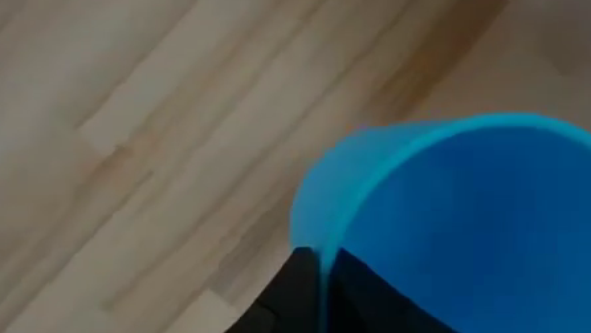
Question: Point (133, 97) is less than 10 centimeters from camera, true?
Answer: no

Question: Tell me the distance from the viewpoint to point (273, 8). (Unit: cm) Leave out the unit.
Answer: 27.3

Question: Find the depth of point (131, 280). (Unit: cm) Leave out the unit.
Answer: 24.8

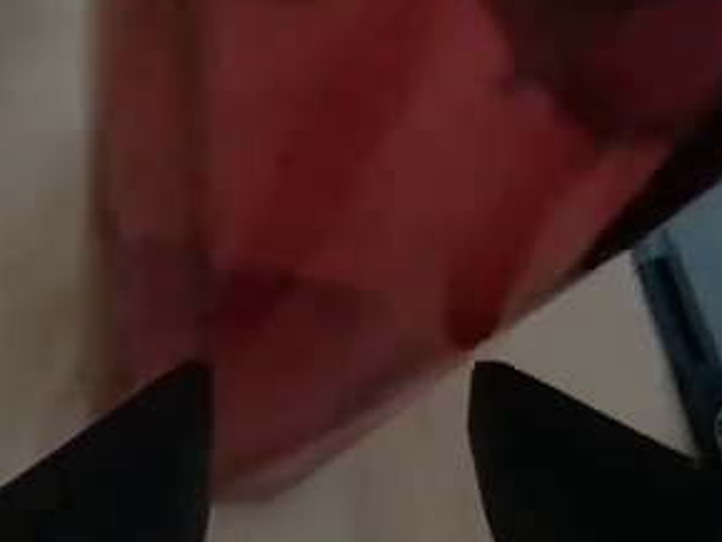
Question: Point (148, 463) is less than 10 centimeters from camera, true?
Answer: yes

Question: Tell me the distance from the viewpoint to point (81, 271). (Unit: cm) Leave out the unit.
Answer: 17.5

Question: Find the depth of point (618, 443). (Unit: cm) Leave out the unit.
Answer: 8.2

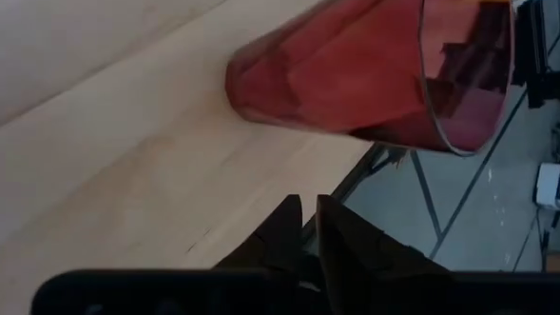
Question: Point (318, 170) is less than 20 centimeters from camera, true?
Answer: no

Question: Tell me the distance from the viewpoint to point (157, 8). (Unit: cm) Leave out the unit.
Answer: 18.5

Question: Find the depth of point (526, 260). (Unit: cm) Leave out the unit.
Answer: 317.1

